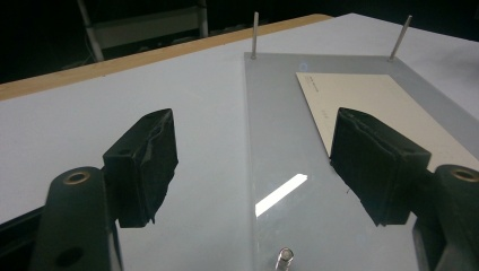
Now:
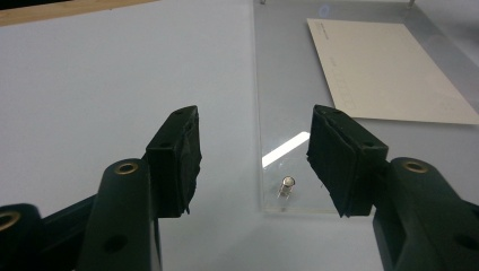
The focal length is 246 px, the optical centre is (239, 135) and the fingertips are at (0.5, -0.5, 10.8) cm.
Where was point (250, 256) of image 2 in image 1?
out of view
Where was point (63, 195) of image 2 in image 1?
out of view
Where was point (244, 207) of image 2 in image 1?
out of view
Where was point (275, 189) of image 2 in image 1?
[271, 262]
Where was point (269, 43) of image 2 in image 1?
[260, 98]
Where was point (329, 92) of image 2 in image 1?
[322, 143]
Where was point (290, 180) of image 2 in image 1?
[288, 252]
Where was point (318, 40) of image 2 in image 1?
[308, 93]
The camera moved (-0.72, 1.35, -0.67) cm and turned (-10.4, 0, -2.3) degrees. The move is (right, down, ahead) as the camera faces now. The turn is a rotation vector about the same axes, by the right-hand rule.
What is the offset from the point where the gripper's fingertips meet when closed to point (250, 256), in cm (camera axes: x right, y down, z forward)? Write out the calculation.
Same point in image 1: out of view, so can't triangulate
Depth by eye ≈ 13.4 cm
Right of the camera = (x − centre x) × depth ÷ focal length = (250 − 239) × 13.4 ÷ 246 = 0.6 cm
Down from the camera = (y − centre y) × depth ÷ focal length = (256 − 135) × 13.4 ÷ 246 = 6.6 cm
From the fingertips = (right, down, depth) − fingertips = (0.6, 6.6, 13.4) − (0.5, -0.5, 10.8) = (0.1, 7.1, 2.6) cm
Between the fingers? no
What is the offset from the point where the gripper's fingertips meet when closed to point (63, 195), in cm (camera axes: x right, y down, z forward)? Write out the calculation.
Same point in image 1: out of view, so can't triangulate
Depth by eye ≈ 14.7 cm
Right of the camera = (x − centre x) × depth ÷ focal length = (63 − 239) × 14.7 ÷ 246 = -10.5 cm
Down from the camera = (y − centre y) × depth ÷ focal length = (195 − 135) × 14.7 ÷ 246 = 3.6 cm
From the fingertips = (right, down, depth) − fingertips = (-10.5, 3.6, 14.7) − (0.5, -0.5, 10.8) = (-11.0, 4.1, 3.9) cm
Between the fingers? no
